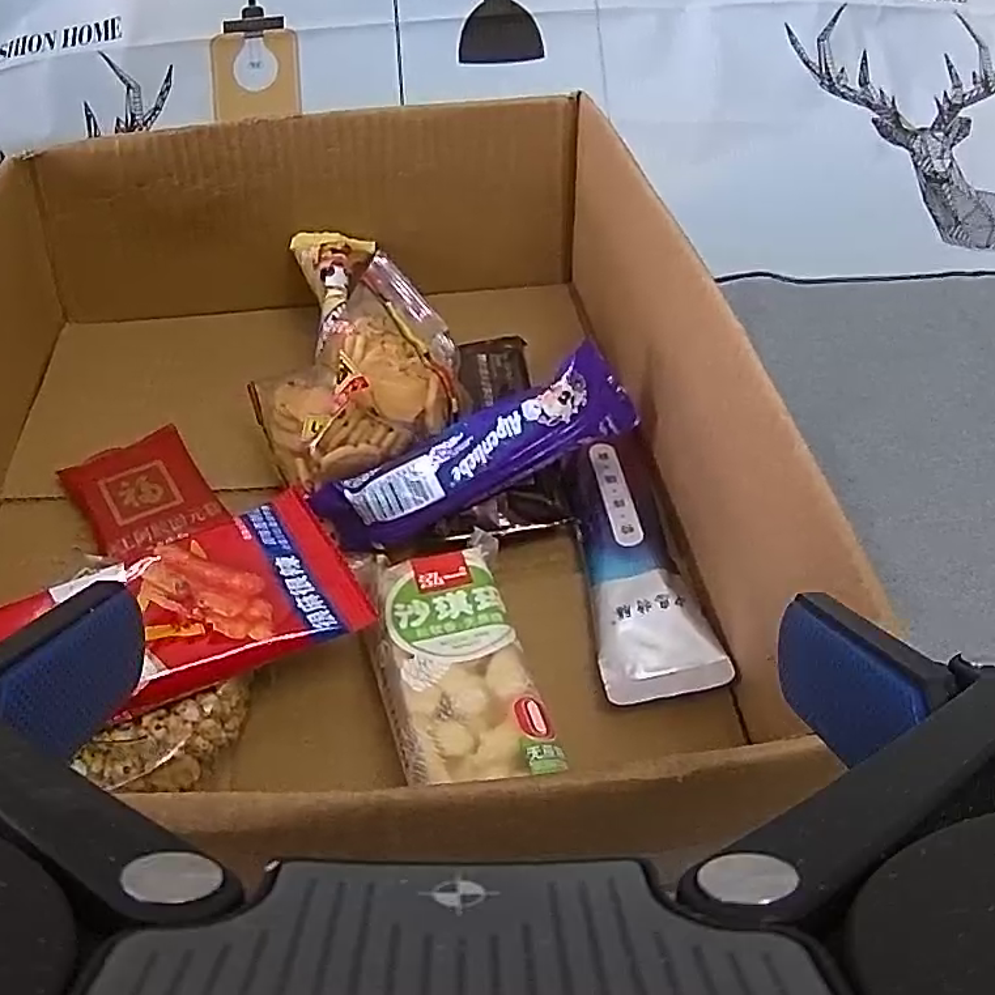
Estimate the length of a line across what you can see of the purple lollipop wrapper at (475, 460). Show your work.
Physical size ≈ 2.8 cm
Edge pixels: (455, 424), (493, 493)
Size in pixels = √((493 − 455)² + (493 − 424)²) = 79 px
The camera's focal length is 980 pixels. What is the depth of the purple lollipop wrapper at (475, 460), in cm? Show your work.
Distance from the camera = focal length × physical size / size in pixels = 980 × 2.8 / 79 = 34.7 cm
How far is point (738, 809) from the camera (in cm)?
17.8
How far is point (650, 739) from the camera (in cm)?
27.9
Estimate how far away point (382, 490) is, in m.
0.341
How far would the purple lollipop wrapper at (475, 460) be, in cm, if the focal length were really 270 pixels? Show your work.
Distance from the camera = focal length × physical size / size in pixels = 270 × 2.8 / 79 = 9.6 cm
